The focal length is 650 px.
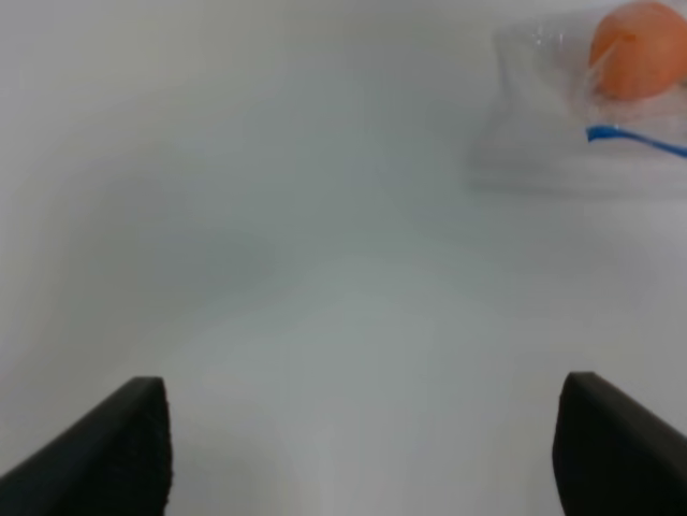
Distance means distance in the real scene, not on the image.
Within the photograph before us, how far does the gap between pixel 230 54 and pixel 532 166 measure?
0.699 feet

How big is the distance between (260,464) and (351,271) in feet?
0.387

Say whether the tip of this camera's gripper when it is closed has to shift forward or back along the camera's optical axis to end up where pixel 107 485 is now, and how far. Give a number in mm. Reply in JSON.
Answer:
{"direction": "back", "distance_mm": 28}

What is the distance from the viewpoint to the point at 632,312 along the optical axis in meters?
0.371

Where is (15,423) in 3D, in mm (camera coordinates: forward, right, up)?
(334, -170, -82)

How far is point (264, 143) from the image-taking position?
41.2 cm

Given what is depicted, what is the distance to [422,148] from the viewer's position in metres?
0.414

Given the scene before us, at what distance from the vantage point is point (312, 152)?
16.20 inches

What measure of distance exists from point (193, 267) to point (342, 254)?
8.7cm

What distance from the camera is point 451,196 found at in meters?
0.401

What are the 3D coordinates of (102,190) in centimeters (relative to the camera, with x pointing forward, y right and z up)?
(39.5, -14.9, 4.3)

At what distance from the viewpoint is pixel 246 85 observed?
430 mm

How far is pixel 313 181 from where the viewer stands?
0.403 metres

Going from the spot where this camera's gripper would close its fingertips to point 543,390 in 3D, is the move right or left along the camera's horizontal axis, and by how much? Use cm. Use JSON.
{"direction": "right", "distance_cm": 10.0}

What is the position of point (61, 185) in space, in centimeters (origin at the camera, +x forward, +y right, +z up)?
(39.5, -17.3, 4.6)

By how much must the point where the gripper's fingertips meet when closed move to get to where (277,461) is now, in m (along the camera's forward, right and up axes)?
(0.205, -0.040, -0.070)

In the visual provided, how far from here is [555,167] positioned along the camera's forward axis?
41.2 cm

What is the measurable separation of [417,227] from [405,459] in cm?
13.6

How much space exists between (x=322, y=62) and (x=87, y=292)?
0.692 feet

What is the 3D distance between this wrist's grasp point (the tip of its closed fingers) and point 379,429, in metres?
0.221

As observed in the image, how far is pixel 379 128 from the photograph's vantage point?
0.420 m

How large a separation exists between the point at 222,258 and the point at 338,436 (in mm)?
123
